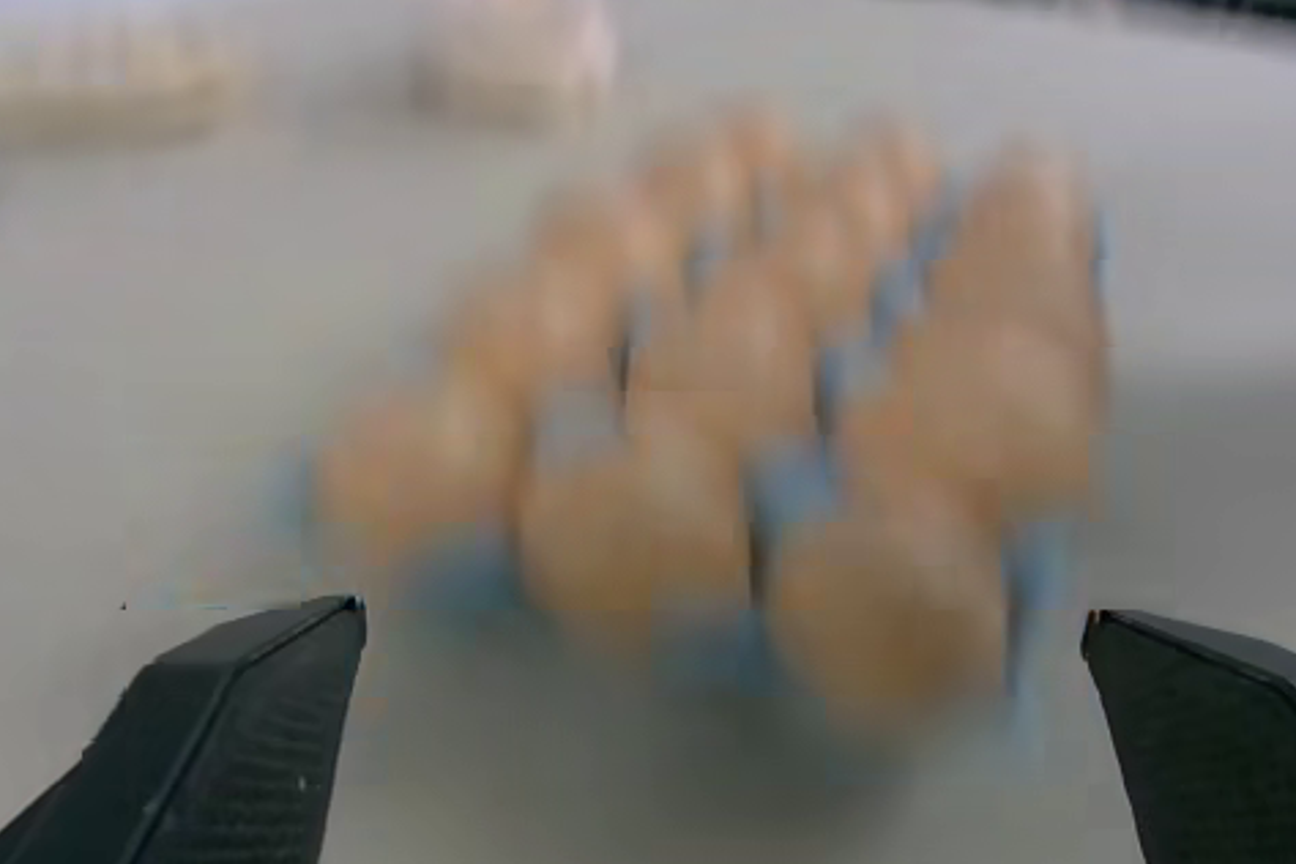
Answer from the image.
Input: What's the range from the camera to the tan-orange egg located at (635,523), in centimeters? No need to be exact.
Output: 18 centimeters.
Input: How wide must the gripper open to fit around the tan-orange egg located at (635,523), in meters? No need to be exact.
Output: 0.04 meters.
